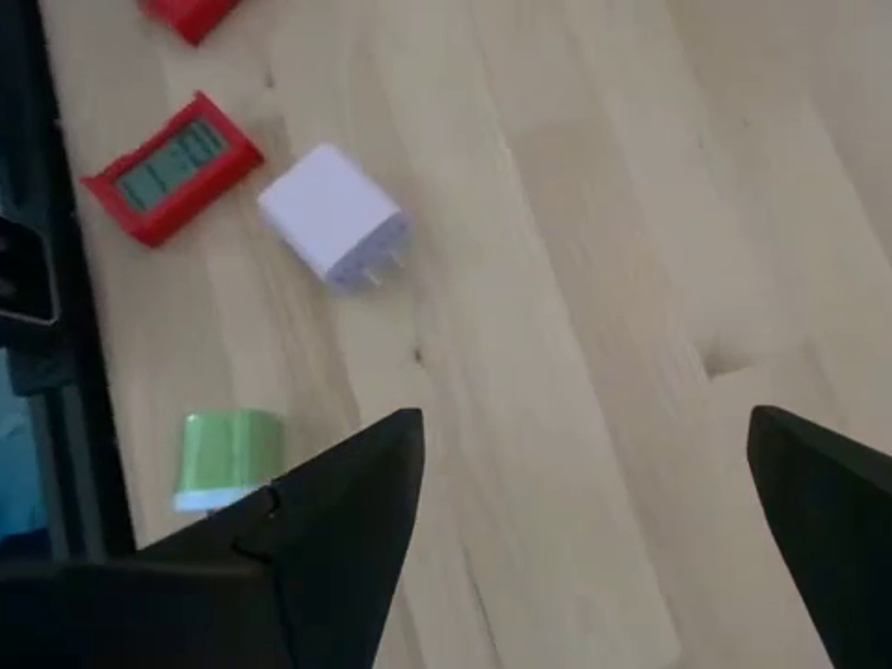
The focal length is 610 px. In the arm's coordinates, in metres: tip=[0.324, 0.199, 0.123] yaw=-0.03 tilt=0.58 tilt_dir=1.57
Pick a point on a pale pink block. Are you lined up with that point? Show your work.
Pale pink block: pixel (333, 214)
Going straight down, the gripper lands at: (571, 451)
Offset right in the picture ≈ -0.093 m
Offset up in the picture ≈ 0.088 m
Picture right, in the arm's axes = (cos(yaw), sin(yaw)) = (cos(-0.03), sin(-0.03)) = (1.000, -0.030)
Picture up, in the arm's axes = (-sin(yaw), cos(yaw)) = (0.030, 1.000)
Move = offset right · picture right + offset up · picture up = -0.093 · (1.000, -0.030) + 0.088 · (0.030, 1.000) = (-0.090, 0.091) m
Target = tip + move = (0.324, 0.199) + (-0.090, 0.091) = (0.234, 0.290) m
Distance to move = √((-0.090)² + 0.091²) = 0.128 m
Lined up (within 0.02 m)? 0.128 ≥ 0.02, so no
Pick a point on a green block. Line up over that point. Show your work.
Green block: pixel (231, 458)
Going straight down, the gripper lands at: (571, 451)
Offset right in the picture ≈ -0.122 m
Offset up in the picture ≈ -0.004 m
Picture right, in the arm's axes = (cos(yaw), sin(yaw)) = (cos(-0.03), sin(-0.03)) = (1.000, -0.030)
Picture up, in the arm's axes = (-sin(yaw), cos(yaw)) = (0.030, 1.000)
Move = offset right · picture right + offset up · picture up = -0.122 · (1.000, -0.030) + (-0.004) · (0.030, 1.000) = (-0.122, 0.000) m
Target = tip + move = (0.324, 0.199) + (-0.122, 0.000) = (0.202, 0.199) m
Distance to move = √((-0.122)² + 0.000²) = 0.122 m
Lined up before moving (within 0.02 m)? 0.122 ≥ 0.02, so no
